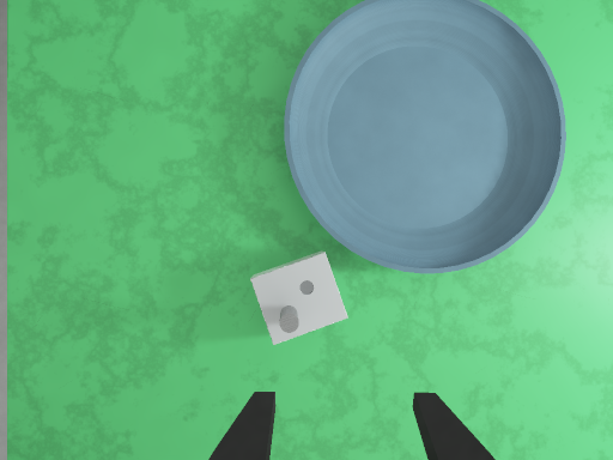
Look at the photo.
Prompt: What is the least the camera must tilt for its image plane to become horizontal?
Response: 3°

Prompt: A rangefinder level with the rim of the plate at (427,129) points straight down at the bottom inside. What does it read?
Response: 22 millimeters

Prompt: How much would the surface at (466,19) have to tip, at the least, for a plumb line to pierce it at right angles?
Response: 35°

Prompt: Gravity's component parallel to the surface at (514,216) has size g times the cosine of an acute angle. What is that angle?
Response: 55°

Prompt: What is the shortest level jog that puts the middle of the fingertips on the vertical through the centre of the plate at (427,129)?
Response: 174 millimeters

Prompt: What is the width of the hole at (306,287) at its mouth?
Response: 11 millimeters

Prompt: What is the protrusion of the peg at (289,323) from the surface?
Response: 32 millimeters

